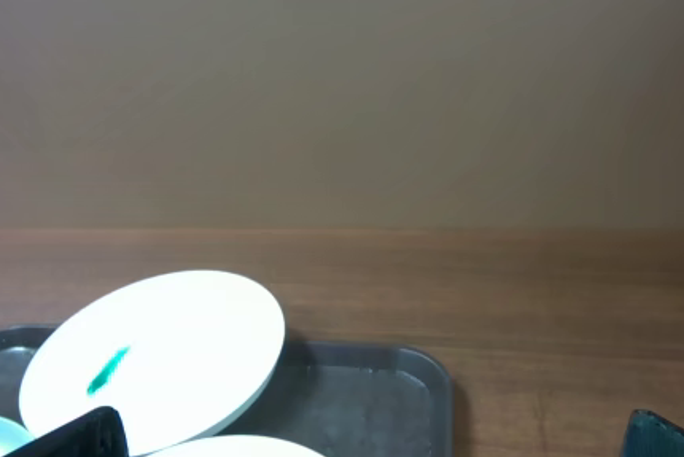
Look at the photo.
Operator: I need to know whether the small black glossy tray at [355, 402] is less than 10 cm from the hand's fingertips.
Robot: no
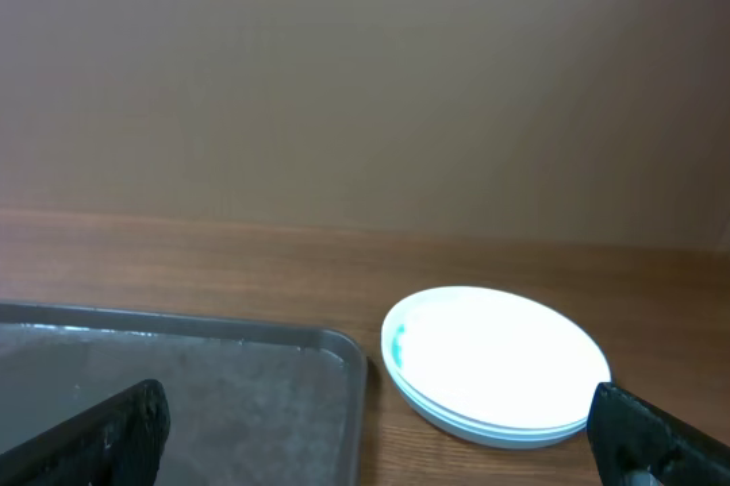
Operator: I need to know whether the small black glossy tray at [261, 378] is less than 42 cm from the hand's fingertips.
Robot: yes
